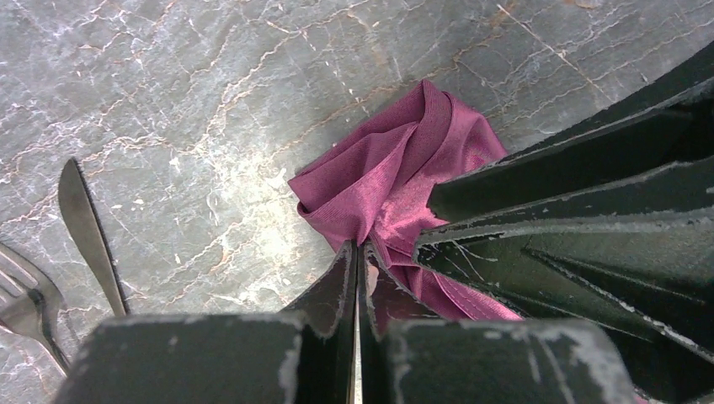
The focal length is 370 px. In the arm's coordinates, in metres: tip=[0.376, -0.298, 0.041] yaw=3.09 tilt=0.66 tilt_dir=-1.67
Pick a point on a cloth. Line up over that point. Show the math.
Cloth: pixel (427, 140)
Going straight down, the gripper lands at: (356, 229)
Error right in the image ≈ 0.028 m
Error up in the image ≈ 0.043 m
Image right, in the arm's axes = (cos(yaw), sin(yaw)) = (cos(3.09), sin(3.09)) = (-0.999, 0.052)
Image up, in the arm's axes = (-sin(yaw), cos(yaw)) = (-0.052, -0.999)
Move = error right × image right + error up × image up = 0.028 × (-0.999, 0.052) + 0.043 × (-0.052, -0.999) = (-0.030, -0.042) m
Target = tip + move = (0.376, -0.298) + (-0.030, -0.042) = (0.346, -0.340) m
Length of the move = √((-0.030)² + (-0.042)²) = 0.052 m
Lined up already (within 0.02 m)? 0.052 ≥ 0.02, so no
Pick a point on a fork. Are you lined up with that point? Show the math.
Fork: pixel (30, 296)
Going straight down, the gripper lands at: (356, 229)
Error right in the image ≈ -0.161 m
Error up in the image ≈ -0.030 m
Image right, in the arm's axes = (cos(yaw), sin(yaw)) = (cos(3.09), sin(3.09)) = (-0.999, 0.052)
Image up, in the arm's axes = (-sin(yaw), cos(yaw)) = (-0.052, -0.999)
Move = error right × image right + error up × image up = -0.161 × (-0.999, 0.052) + (-0.030) × (-0.052, -0.999) = (0.162, 0.022) m
Target = tip + move = (0.376, -0.298) + (0.162, 0.022) = (0.538, -0.276) m
Length of the move = √(0.162² + 0.022²) = 0.163 m
Lined up (within 0.02 m)? 0.163 ≥ 0.02, so no
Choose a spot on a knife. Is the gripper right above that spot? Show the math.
Knife: pixel (77, 210)
Going straight down, the gripper lands at: (356, 229)
Error right in the image ≈ -0.129 m
Error up in the image ≈ 0.012 m
Image right, in the arm's axes = (cos(yaw), sin(yaw)) = (cos(3.09), sin(3.09)) = (-0.999, 0.052)
Image up, in the arm's axes = (-sin(yaw), cos(yaw)) = (-0.052, -0.999)
Move = error right × image right + error up × image up = -0.129 × (-0.999, 0.052) + 0.012 × (-0.052, -0.999) = (0.128, -0.019) m
Target = tip + move = (0.376, -0.298) + (0.128, -0.019) = (0.504, -0.317) m
Length of the move = √(0.128² + (-0.019)²) = 0.129 m
Lined up (within 0.02 m)? 0.129 ≥ 0.02, so no
